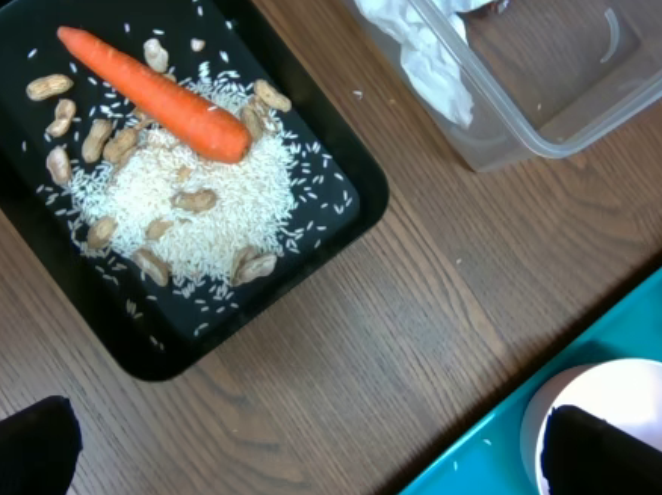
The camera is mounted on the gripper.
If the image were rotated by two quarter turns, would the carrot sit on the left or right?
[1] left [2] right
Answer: 2
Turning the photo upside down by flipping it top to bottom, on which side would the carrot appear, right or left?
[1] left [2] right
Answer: 1
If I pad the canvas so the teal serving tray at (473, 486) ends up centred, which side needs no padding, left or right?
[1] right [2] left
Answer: 2
